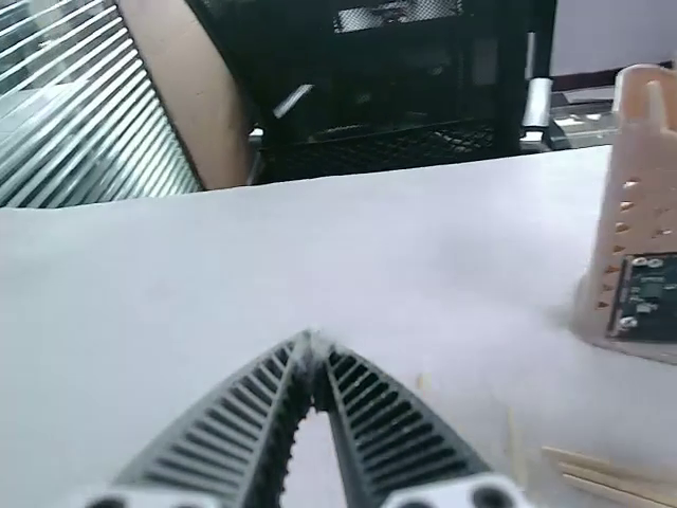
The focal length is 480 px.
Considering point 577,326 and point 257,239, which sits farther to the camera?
point 257,239

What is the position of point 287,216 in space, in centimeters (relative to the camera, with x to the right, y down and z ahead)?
(-3.6, -2.8, 42.1)

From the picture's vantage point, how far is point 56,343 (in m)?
0.348

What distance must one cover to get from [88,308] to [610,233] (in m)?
0.355

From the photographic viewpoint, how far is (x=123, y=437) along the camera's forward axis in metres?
0.285

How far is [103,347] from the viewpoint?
0.338 m

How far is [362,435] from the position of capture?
99 mm

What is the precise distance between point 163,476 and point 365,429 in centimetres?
4.0

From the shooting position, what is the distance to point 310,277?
1.175 feet

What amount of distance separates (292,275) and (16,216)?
30.5cm

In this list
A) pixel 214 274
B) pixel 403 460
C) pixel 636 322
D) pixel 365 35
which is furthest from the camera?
pixel 365 35

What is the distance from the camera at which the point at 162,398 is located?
0.301 metres

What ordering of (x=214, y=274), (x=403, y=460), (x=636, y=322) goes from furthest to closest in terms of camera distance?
(x=214, y=274), (x=636, y=322), (x=403, y=460)

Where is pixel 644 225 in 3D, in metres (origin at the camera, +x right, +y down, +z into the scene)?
(0.159, -0.011, 0.242)

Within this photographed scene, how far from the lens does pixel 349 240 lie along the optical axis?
0.384m

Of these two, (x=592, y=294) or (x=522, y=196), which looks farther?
(x=522, y=196)

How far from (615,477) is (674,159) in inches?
5.97

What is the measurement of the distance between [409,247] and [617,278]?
14.1 centimetres

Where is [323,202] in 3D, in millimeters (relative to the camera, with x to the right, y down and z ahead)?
(-4, -41, 429)

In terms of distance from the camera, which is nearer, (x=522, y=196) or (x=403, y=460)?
(x=403, y=460)

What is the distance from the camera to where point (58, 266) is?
0.413m

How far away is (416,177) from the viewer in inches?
17.15

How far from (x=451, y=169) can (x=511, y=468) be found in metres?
0.267
